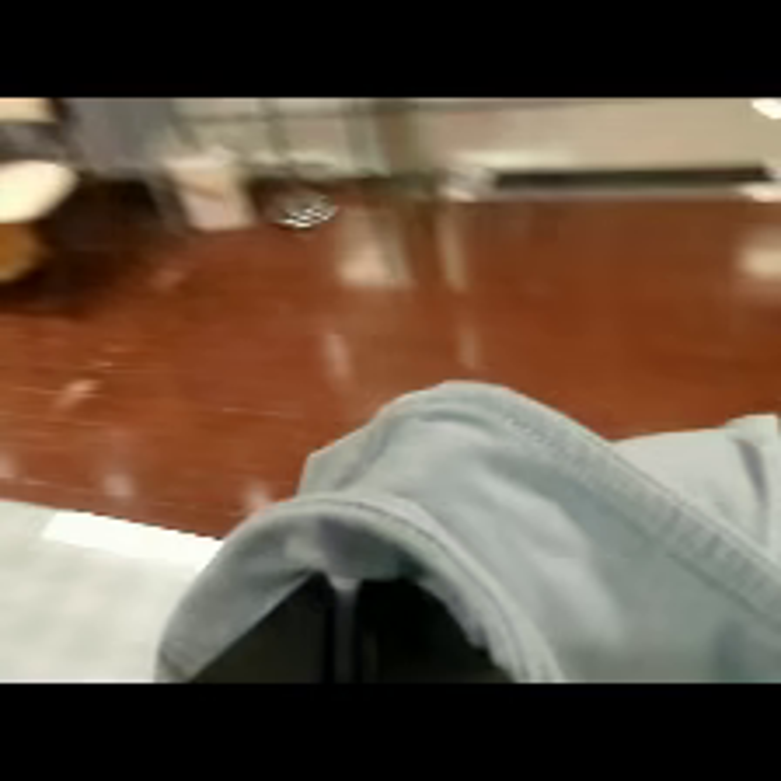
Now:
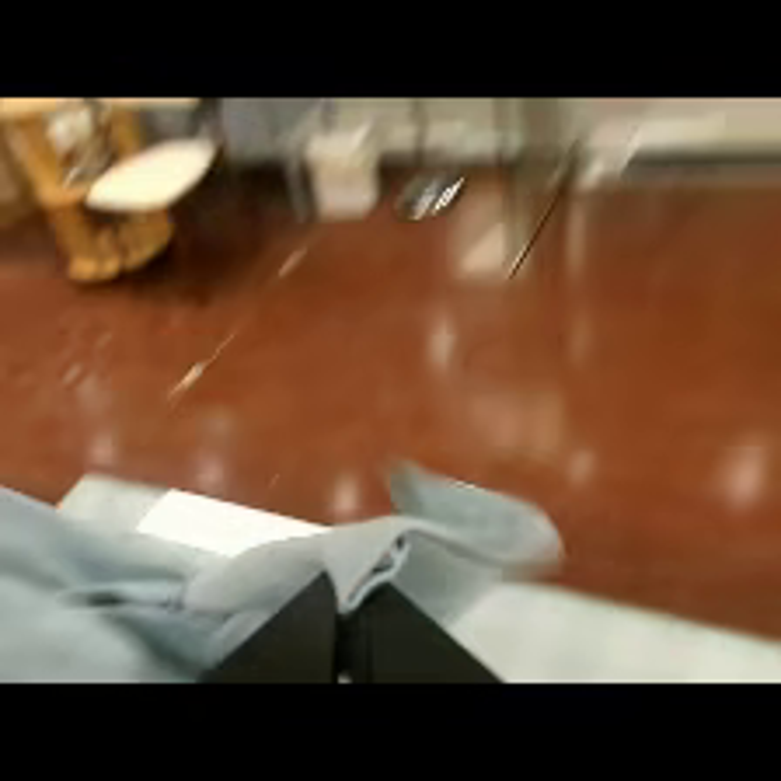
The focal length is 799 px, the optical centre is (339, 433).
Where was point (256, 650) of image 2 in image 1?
on the gripper
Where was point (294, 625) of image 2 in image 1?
on the gripper
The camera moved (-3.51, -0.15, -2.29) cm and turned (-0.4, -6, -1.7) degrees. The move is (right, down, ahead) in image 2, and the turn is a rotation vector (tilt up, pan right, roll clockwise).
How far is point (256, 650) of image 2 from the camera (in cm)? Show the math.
In image 1: it moves with the camera, so can't triangulate
Depth ≈ 14.2 cm
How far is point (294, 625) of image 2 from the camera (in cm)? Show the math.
In image 1: it moves with the camera, so can't triangulate
Depth ≈ 15.4 cm
